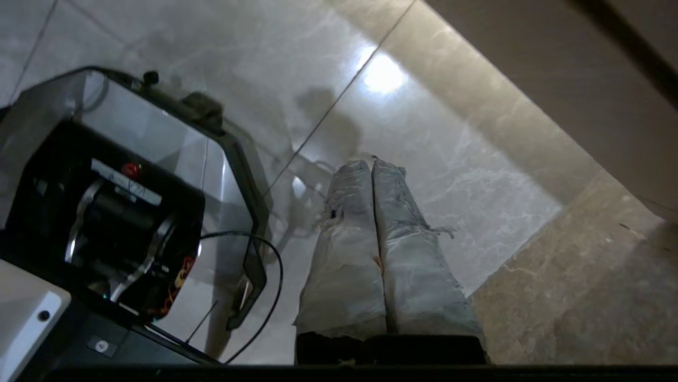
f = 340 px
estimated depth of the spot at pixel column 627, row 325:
53 cm
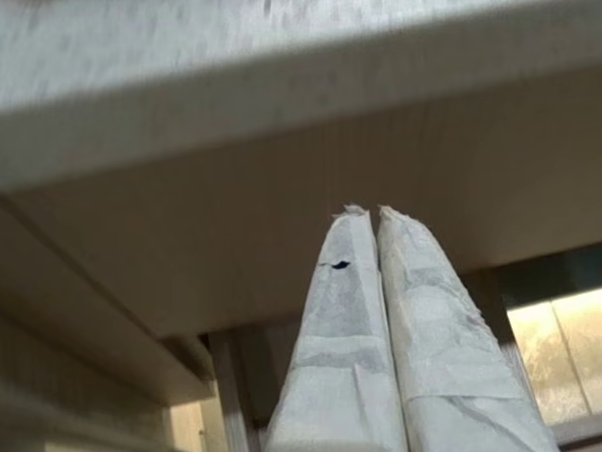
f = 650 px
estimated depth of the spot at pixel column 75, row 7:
18 cm
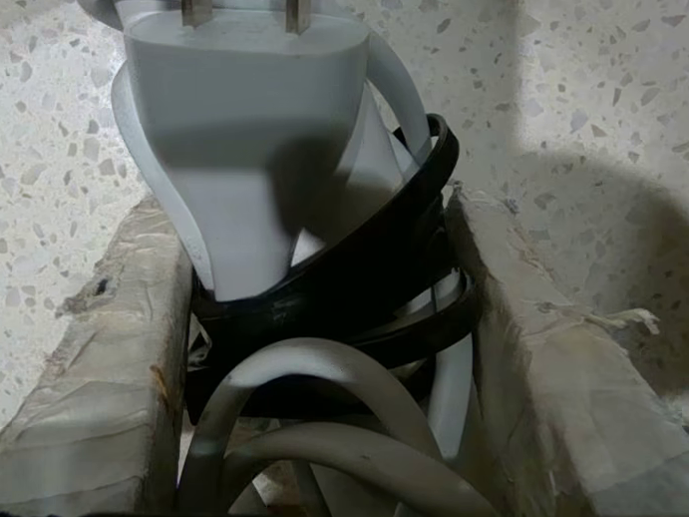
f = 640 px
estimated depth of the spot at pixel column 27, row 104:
16 cm
